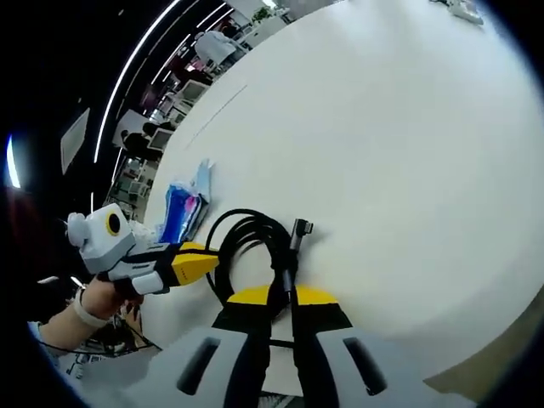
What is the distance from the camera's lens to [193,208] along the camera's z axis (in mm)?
253

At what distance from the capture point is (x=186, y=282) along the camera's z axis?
5.75 inches

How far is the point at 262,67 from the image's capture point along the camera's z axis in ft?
1.260

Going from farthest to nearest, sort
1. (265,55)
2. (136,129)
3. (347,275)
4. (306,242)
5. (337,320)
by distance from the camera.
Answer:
(136,129)
(265,55)
(306,242)
(347,275)
(337,320)

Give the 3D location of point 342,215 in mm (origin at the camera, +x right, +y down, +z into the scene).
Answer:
(45, 6, 127)

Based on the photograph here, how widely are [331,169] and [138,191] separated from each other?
5204mm

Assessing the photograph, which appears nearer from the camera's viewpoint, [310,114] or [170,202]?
[310,114]

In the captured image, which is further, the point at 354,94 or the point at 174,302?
the point at 174,302

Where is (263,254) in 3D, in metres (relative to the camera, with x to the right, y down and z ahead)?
(-0.015, 0.044, 0.160)

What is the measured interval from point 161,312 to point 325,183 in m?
0.420

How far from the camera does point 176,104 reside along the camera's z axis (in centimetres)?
271.9

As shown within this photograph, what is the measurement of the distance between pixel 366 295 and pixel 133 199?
19.663ft

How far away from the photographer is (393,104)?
0.123 metres

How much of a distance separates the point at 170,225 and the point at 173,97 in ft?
12.235

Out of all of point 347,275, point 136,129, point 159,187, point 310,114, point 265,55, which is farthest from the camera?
point 136,129

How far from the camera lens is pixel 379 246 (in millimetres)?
103

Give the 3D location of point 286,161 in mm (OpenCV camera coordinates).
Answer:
(6, -48, 184)

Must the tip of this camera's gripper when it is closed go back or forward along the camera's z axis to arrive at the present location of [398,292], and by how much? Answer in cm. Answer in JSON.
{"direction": "back", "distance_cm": 4.4}

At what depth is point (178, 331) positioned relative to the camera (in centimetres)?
21.6

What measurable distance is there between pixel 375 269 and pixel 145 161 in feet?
14.953

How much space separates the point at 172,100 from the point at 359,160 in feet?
12.966

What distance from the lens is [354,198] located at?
125 millimetres

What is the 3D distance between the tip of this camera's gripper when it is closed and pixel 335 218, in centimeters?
5.6

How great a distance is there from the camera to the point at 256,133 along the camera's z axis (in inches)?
9.67

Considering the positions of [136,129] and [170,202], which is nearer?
[170,202]

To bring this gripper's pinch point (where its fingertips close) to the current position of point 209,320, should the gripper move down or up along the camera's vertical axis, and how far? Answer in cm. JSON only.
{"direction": "down", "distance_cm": 8.6}

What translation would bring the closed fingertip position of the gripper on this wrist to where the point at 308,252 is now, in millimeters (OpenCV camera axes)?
(10, -21, 6)
